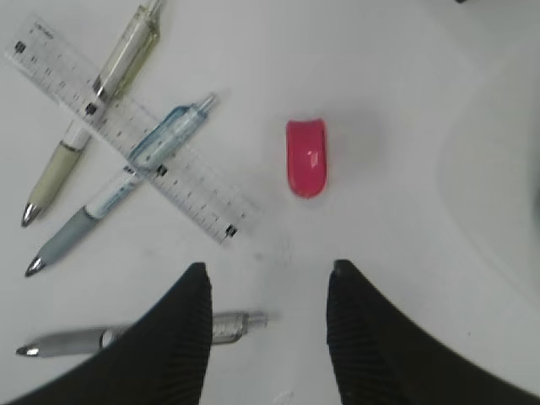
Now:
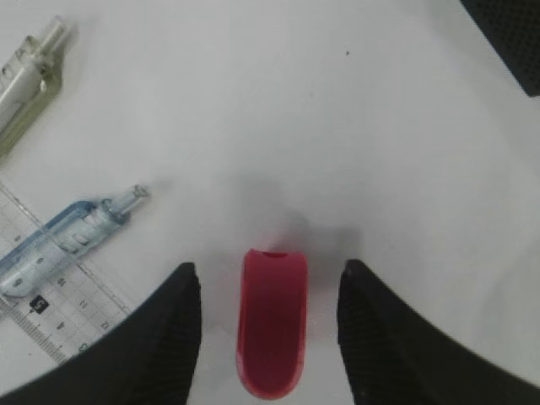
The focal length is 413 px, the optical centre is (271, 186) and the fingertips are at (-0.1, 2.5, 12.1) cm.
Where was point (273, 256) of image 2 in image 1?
[304, 122]
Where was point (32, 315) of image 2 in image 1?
[158, 178]
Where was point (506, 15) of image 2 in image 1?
out of view
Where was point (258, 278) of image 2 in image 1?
[295, 133]
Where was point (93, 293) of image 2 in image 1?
[193, 160]
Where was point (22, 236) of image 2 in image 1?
[148, 129]
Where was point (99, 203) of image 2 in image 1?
[190, 106]
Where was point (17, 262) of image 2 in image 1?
[147, 146]
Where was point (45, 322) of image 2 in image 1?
[166, 181]
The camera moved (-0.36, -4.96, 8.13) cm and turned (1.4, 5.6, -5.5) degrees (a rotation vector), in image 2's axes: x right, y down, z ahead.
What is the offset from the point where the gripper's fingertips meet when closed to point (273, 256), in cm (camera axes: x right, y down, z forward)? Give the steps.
Match in image 1: (304, 122)
Lens distortion: small
Without the rotation = (304, 122) rotated by (-1.4, -5.6, 5.5) degrees = (269, 134)
Shift in y = 134 - 256 = -122 px
Pixels from centre = 134 - 186 = -52 px
Depth = (focal length · move down - pixels from centre · move ahead) / shift = (413 · (-4.96) - (-52) · 8.13) / (-122) = (-2048.48 - (-422.76)) / (-122) = -1625.72 / (-122) = 13.3 cm
Right of the camera = (x - centre x) · depth / focal length = (273 - 271) · 13.3 / 413 = 0.1 cm
Down from the camera = (y - centre y) · depth / focal length = (256 - 186) · 13.3 / 413 = 2.3 cm
From the fingertips = (right, down, depth) - fingertips = (0.1, 2.3, 13.3) - (-0.1, 2.5, 12.1) = (0.2, -0.2, 1.2) cm
Is that point where the fingertips would close? maybe
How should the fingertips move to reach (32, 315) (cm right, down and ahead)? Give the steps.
Match in image 1: (158, 178)
Lens distortion: small
Without the rotation = (158, 178) rotated by (-1.4, -5.6, 5.5) degrees = (114, 175)
Shift in y = 175 - 315 = -140 px
Pixels from centre = 175 - 186 = -11 px
Depth = (focal length · move down - pixels from centre · move ahead) / shift = (413 · (-4.96) - (-11) · 8.13) / (-140) = (-2048.48 - (-89.43)) / (-140) = -1959.05 / (-140) = 14.0 cm
Right of the camera = (x - centre x) · depth / focal length = (32 - 271) · 14.0 / 413 = -8.1 cm
Down from the camera = (y - centre y) · depth / focal length = (315 - 186) · 14.0 / 413 = 4.4 cm
From the fingertips = (right, down, depth) - fingertips = (-8.1, 4.4, 14.0) - (-0.1, 2.5, 12.1) = (-8.0, 1.9, 1.9) cm
Is that point where the fingertips would close? no
